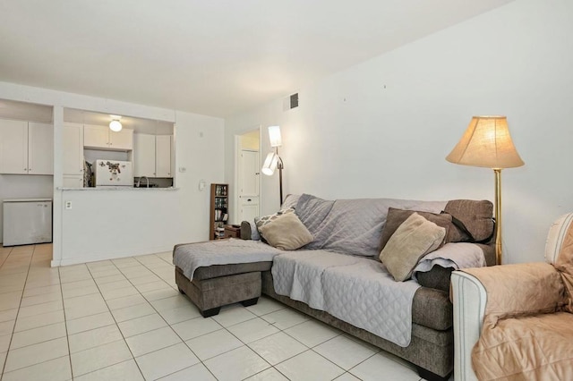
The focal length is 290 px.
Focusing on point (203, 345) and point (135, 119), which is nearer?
point (203, 345)

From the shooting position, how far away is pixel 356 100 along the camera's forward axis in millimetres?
3250

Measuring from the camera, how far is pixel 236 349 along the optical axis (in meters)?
1.95

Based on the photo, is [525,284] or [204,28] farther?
[204,28]

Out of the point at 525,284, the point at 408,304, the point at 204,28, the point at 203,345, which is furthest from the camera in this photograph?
the point at 204,28

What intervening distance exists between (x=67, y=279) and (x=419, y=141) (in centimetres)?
423

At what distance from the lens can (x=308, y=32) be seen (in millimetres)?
2572

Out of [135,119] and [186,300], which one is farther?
[135,119]

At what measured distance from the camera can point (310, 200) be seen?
11.5 ft

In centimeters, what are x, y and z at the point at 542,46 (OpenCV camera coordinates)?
(178, -100, 203)

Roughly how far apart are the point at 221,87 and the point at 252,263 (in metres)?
2.53

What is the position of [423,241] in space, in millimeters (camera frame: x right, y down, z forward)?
(867, 325, 1840)

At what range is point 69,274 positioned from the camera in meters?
3.73

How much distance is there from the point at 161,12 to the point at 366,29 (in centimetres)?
170

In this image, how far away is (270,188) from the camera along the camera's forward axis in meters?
4.58

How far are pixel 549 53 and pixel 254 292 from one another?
2891mm

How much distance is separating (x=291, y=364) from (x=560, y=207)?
2042 mm

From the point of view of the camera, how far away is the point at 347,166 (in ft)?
11.0

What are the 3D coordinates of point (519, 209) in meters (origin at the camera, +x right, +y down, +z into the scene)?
(1.70, 0.14, 2.13)

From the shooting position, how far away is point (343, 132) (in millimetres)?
3396

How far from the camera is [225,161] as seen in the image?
18.9 ft

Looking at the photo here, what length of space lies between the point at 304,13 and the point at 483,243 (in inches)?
85.7

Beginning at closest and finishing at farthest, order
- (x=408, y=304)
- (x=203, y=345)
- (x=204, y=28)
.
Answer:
(x=408, y=304), (x=203, y=345), (x=204, y=28)
